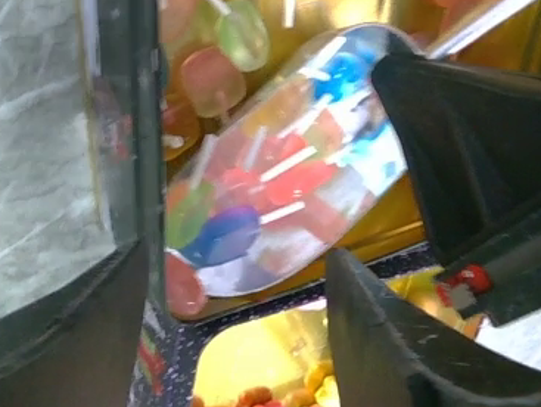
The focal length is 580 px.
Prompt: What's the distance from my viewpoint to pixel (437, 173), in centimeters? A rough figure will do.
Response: About 20 cm.

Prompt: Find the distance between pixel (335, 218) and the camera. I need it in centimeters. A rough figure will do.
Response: About 21 cm.

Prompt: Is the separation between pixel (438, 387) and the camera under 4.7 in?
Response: Yep.

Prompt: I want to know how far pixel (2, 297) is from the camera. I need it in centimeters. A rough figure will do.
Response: About 20 cm.

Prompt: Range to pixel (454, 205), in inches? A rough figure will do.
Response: About 8 in.

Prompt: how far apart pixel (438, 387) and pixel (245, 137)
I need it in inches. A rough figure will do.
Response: About 6 in.

